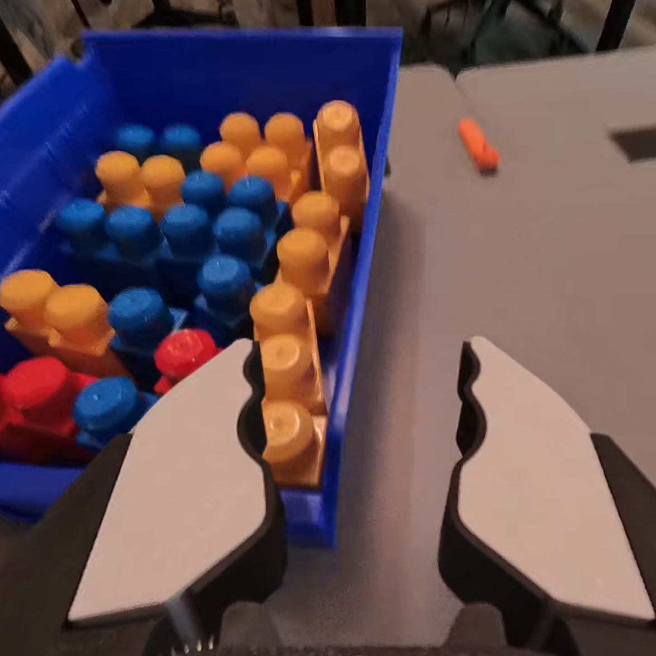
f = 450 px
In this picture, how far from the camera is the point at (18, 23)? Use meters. 1.935 m.
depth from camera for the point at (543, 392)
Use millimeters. I'd estimate 98 mm.
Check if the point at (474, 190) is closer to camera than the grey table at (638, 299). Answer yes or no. No
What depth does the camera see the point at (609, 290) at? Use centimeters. Roughly 28.3 cm from the viewpoint.
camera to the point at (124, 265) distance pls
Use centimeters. Depth: 28.0 cm.
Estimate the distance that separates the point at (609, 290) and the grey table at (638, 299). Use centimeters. Best guess: 1.8 cm.
